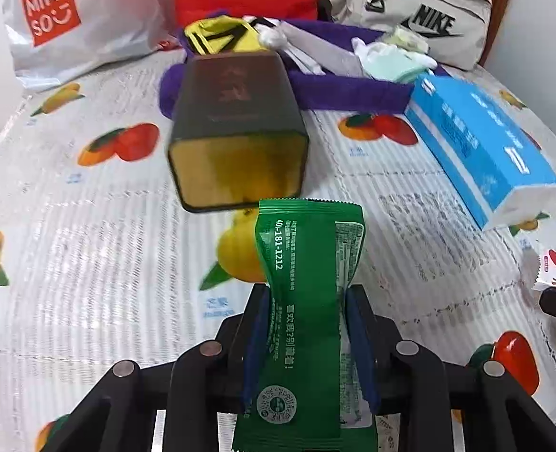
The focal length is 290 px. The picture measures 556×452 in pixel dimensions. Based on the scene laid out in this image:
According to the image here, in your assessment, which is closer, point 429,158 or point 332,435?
point 332,435

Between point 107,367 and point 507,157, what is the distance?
0.300m

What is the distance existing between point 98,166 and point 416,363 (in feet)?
0.846

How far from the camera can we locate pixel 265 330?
4.00 inches

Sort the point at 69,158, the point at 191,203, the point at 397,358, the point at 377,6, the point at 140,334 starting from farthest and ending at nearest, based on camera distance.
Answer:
the point at 377,6, the point at 69,158, the point at 191,203, the point at 140,334, the point at 397,358

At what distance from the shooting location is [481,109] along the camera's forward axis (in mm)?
202

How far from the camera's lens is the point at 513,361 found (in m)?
0.133

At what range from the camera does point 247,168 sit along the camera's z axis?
0.554ft

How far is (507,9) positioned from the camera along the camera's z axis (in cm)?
41.4

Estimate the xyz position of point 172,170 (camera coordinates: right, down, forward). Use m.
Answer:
(-0.061, -0.032, 0.161)

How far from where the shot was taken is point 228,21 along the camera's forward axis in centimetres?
27.8

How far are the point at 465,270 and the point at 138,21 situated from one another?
18.44 inches

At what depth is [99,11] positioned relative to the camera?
0.786 ft

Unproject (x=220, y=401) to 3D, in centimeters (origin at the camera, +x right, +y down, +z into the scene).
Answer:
(-1.6, 4.7, 6.8)

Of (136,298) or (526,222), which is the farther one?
(526,222)

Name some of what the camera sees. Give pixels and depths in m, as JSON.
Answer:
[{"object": "blue tissue pack", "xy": [480, 149], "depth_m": 0.182}, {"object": "purple towel", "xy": [341, 90], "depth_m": 0.256}, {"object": "green packet", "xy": [308, 317], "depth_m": 0.113}, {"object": "dark tin", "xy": [234, 129], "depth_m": 0.149}, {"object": "beige pouch", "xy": [408, 6], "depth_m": 0.343}]

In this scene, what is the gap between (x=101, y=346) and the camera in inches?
5.31

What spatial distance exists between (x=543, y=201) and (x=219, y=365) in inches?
10.80
